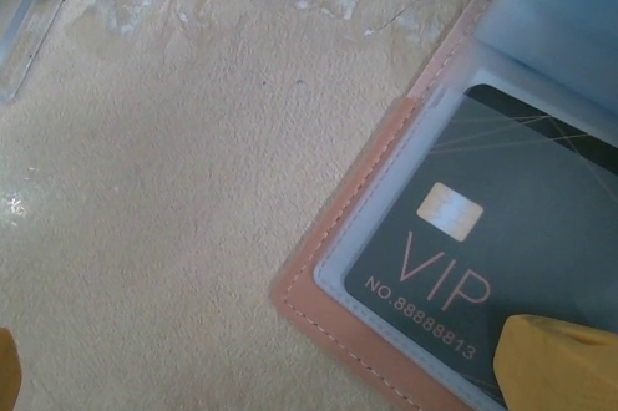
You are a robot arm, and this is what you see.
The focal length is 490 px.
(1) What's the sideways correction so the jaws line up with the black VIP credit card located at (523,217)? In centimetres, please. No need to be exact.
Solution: Just about 5 centimetres to the right.
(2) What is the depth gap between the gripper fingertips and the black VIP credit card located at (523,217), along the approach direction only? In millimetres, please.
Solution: The black VIP credit card located at (523,217) is 14 millimetres ahead.
